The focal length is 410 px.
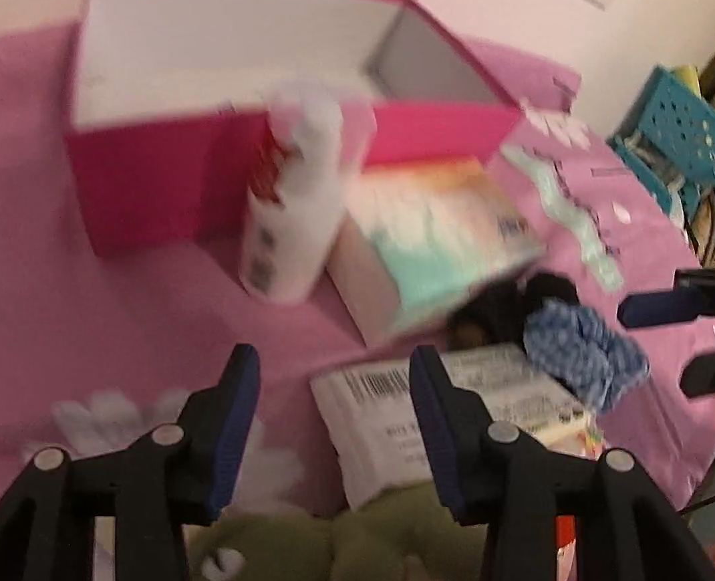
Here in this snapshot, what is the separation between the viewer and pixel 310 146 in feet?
0.468

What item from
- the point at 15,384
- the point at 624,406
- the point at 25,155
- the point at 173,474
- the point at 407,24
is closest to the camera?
the point at 173,474

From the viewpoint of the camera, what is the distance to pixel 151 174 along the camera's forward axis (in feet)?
0.538

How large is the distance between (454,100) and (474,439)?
30.0cm

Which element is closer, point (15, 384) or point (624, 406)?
point (15, 384)

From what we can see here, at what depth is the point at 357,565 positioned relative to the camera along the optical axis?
10.8cm

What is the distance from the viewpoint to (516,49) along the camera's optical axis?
47.0cm

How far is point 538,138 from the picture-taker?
1.460 feet

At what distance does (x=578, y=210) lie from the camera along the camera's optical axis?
0.370 metres

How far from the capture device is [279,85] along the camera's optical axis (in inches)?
12.48

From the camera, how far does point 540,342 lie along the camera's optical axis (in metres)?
0.203

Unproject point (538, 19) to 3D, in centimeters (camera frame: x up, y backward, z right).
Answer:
(36.0, -43.1, 25.5)

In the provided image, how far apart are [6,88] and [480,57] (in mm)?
514

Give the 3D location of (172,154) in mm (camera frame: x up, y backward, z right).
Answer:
(58, -159, -80)

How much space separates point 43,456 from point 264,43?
0.341 meters

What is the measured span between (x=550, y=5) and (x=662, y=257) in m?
0.363

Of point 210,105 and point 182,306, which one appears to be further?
point 210,105

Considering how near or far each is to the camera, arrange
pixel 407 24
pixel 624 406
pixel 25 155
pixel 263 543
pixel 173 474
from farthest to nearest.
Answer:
1. pixel 407 24
2. pixel 624 406
3. pixel 25 155
4. pixel 263 543
5. pixel 173 474

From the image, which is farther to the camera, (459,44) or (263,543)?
(459,44)

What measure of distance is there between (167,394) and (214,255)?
8.8cm

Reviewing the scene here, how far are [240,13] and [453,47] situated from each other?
17.7 cm

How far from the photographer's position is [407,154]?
238mm

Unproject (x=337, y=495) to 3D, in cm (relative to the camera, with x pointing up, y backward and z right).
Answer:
(-9.8, -17.9, -0.8)
